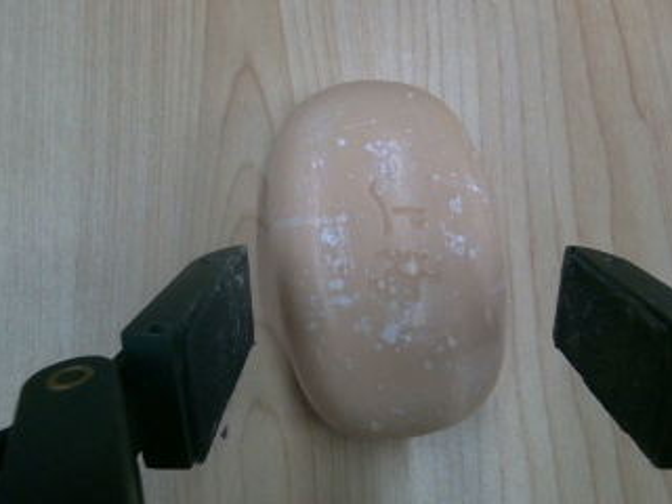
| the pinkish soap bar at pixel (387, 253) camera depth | 103 mm |
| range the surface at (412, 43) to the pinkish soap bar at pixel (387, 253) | 79 mm |
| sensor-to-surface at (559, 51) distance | 146 mm |
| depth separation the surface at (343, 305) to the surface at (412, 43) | 41 mm |
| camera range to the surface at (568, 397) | 127 mm |
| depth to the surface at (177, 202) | 130 mm |
